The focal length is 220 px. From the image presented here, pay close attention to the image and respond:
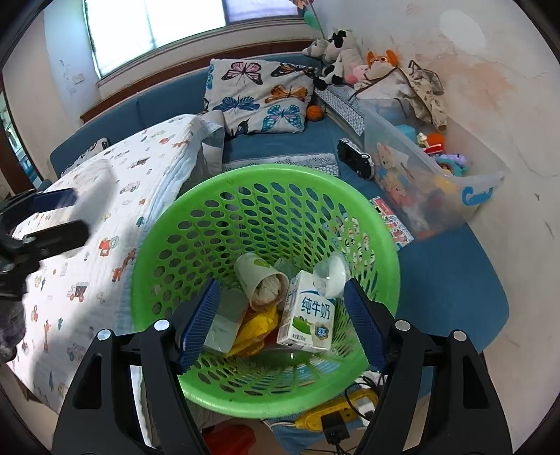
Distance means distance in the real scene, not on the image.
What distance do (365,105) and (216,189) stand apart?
1.755 ft

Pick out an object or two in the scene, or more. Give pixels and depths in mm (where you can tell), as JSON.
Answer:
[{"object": "paper cup", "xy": [261, 280], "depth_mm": 293}, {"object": "clear toy bin", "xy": [438, 182]}, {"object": "butterfly pillow", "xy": [259, 98], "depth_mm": 956}, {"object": "black toy car", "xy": [355, 159], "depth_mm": 677}, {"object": "milk carton", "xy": [308, 315], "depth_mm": 264}, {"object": "yellow power strip", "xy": [315, 418]}]

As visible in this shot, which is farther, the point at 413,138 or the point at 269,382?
the point at 413,138

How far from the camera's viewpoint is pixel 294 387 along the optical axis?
14.3 cm

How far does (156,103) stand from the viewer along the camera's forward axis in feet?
3.229

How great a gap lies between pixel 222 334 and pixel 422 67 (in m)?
0.949

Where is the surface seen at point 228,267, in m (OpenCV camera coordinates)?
(-0.090, 0.070, 0.351)

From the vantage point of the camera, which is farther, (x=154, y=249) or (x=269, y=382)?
(x=154, y=249)

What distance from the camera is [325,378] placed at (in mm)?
131

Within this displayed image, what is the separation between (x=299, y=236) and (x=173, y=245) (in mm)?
185

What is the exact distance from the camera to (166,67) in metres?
1.262

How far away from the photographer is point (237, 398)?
121 mm

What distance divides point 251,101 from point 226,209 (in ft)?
2.973

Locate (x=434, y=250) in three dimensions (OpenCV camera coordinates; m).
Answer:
(0.417, 0.067, 0.481)

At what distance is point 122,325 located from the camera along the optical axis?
0.154 metres

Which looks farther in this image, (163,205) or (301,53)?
(301,53)

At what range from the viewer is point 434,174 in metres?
0.365

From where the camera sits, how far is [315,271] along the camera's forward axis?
0.311 metres
